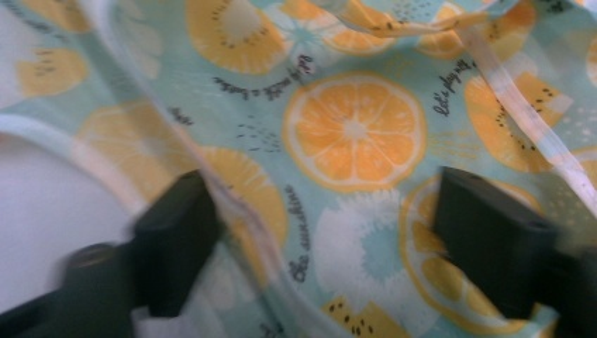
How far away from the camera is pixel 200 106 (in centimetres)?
11.2

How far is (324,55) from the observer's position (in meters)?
0.12

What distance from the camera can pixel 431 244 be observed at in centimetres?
9.9

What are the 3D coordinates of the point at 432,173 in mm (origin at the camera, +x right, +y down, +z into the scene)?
(47, 2, 106)

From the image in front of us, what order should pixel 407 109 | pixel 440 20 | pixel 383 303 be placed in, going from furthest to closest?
pixel 440 20
pixel 407 109
pixel 383 303

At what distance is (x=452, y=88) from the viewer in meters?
0.12

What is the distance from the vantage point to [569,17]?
12.5cm

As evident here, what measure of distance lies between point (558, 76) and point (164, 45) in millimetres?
156

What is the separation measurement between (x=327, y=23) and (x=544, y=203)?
0.339 ft

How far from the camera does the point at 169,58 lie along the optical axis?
117 millimetres

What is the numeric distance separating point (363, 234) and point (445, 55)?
0.278ft

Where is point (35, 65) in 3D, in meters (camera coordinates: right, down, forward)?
(-0.099, -0.039, 0.114)

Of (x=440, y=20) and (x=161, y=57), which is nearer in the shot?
(x=161, y=57)

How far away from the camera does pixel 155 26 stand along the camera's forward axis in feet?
0.38

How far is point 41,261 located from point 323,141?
0.10 metres

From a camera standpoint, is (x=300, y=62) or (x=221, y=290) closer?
(x=221, y=290)

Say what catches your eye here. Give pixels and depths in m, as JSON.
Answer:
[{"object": "printed cloth", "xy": [352, 127], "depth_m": 0.113}]

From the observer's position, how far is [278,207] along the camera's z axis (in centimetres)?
10.2
